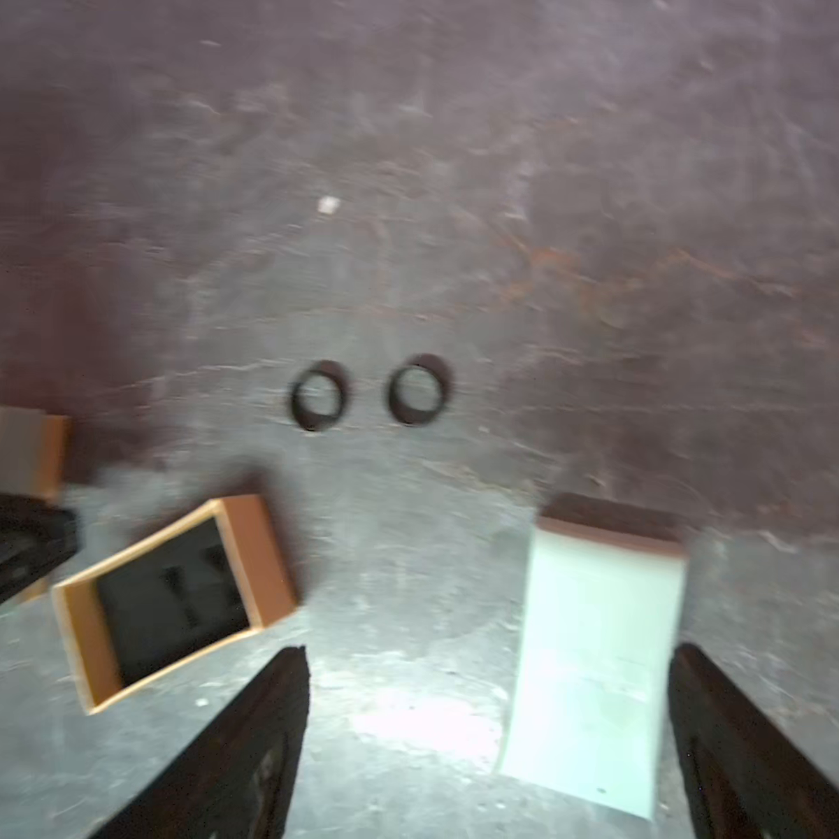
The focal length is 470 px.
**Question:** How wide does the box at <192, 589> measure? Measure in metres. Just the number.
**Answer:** 0.048

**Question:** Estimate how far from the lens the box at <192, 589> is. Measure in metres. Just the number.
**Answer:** 0.185

